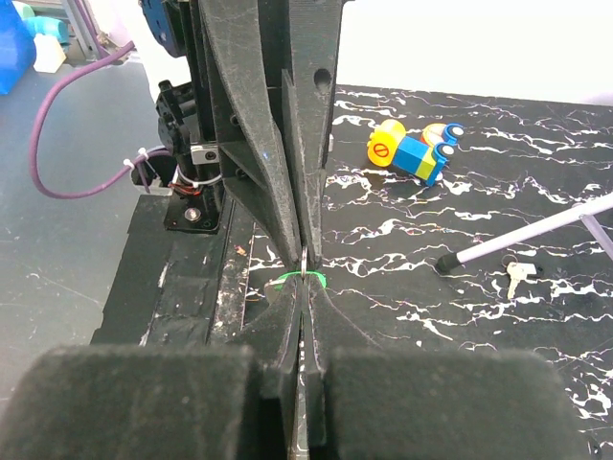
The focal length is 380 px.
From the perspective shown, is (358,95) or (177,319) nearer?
(177,319)

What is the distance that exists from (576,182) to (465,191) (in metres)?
0.187

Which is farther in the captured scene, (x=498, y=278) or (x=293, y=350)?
(x=498, y=278)

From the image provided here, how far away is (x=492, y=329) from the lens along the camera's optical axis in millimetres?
429

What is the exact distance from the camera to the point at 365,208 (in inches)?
20.44

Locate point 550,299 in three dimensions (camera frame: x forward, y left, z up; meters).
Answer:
(0.457, -0.299, -0.081)

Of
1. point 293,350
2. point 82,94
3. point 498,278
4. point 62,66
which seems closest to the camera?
point 293,350

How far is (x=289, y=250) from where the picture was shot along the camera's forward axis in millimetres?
151

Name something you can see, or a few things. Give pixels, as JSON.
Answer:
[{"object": "key", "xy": [285, 281]}]

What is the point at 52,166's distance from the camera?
52.7cm

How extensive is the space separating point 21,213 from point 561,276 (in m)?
0.700

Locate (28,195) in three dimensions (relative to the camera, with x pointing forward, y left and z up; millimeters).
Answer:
(495, 372, 50)

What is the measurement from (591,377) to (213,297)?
42.7 centimetres

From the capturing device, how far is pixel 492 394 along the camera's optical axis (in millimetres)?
31

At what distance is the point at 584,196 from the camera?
561 millimetres

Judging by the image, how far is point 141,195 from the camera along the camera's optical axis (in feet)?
1.660

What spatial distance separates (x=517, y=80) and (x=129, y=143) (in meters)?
0.708

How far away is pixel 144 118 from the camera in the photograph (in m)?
0.596
